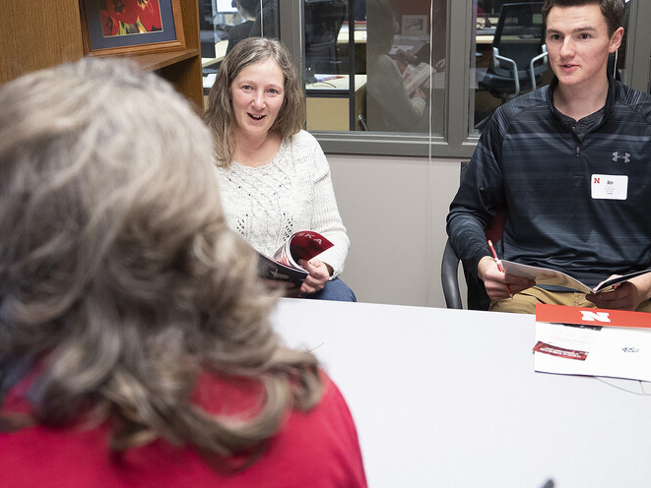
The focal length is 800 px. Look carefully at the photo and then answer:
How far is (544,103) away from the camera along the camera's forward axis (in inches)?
90.1

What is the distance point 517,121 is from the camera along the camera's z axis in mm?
2299

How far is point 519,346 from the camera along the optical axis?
63.3 inches

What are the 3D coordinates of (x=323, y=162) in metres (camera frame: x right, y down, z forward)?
(-0.01, -0.26, 2.53)

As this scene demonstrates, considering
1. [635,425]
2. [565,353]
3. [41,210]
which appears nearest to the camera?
[41,210]

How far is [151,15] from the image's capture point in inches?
107

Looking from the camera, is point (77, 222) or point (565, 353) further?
point (565, 353)

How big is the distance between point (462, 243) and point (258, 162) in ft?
2.18

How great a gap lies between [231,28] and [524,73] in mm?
1306

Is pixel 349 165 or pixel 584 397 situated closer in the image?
pixel 584 397

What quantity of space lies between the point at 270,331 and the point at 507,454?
2.19ft

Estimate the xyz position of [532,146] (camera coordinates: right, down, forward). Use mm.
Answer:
(588, -278, 2271)

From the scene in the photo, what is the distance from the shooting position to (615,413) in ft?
4.44

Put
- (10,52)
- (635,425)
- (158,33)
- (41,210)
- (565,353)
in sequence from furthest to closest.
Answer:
(158,33), (10,52), (565,353), (635,425), (41,210)

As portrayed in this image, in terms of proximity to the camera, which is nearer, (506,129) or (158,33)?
(506,129)

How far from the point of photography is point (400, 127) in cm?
332

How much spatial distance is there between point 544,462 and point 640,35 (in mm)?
2199

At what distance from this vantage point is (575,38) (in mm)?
2200

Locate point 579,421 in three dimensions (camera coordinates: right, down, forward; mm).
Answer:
(427, 299, 1335)

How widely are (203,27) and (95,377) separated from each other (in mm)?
2925

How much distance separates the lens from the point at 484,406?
4.57ft

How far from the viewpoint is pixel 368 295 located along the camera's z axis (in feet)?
11.2

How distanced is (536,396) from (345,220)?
6.54 feet
